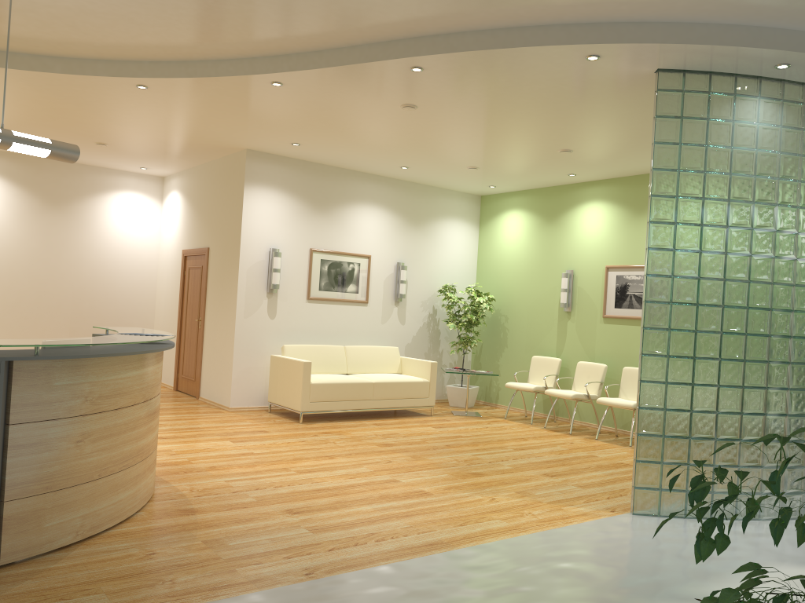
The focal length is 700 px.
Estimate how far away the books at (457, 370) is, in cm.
988.1
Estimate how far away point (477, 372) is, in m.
9.77
